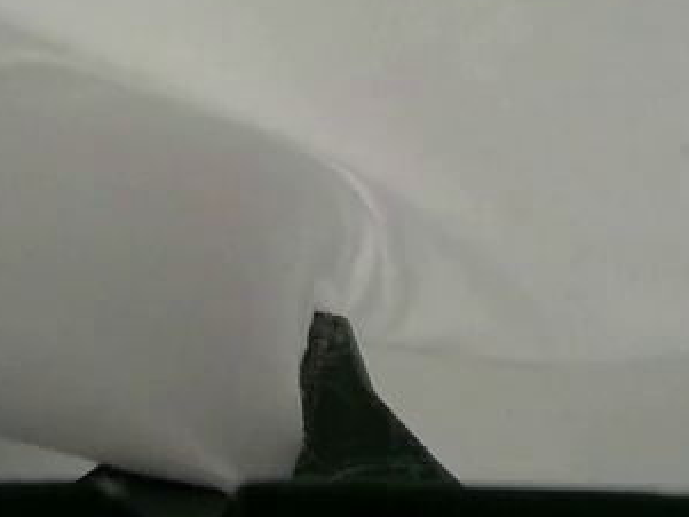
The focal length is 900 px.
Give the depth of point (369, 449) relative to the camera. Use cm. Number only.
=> 8.9
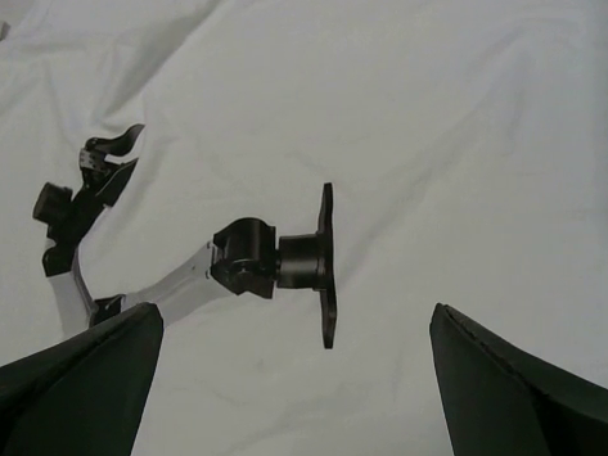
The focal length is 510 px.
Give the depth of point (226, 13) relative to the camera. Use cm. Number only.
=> 44.6
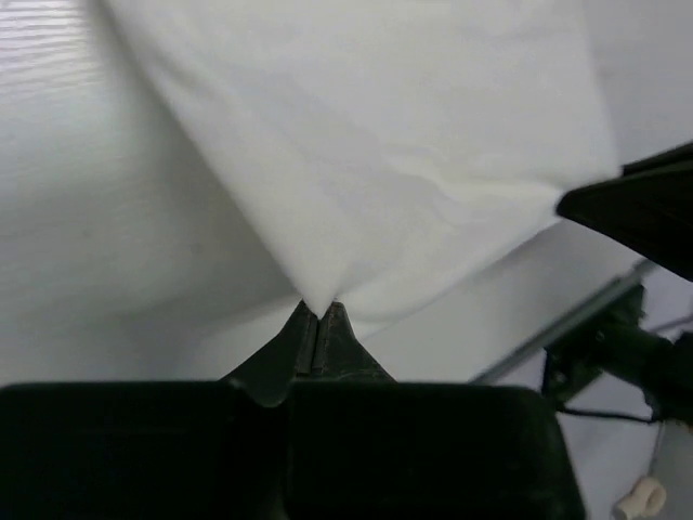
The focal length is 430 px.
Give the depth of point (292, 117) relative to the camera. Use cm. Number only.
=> 21.2
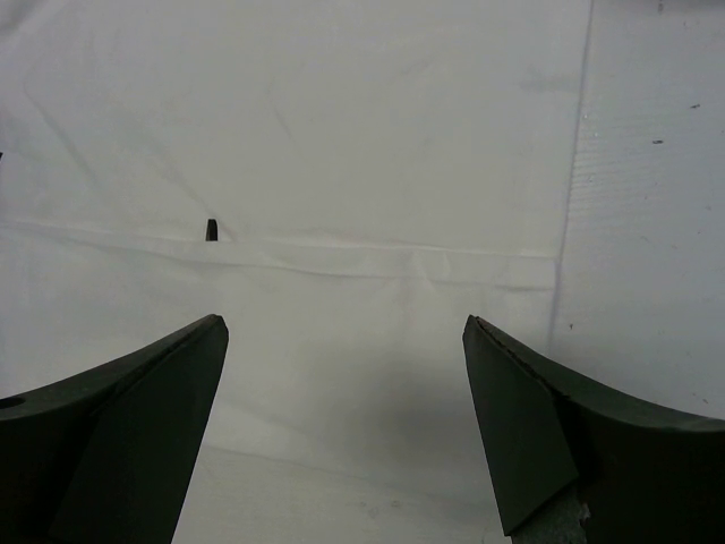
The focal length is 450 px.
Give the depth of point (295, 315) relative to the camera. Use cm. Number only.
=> 26.5
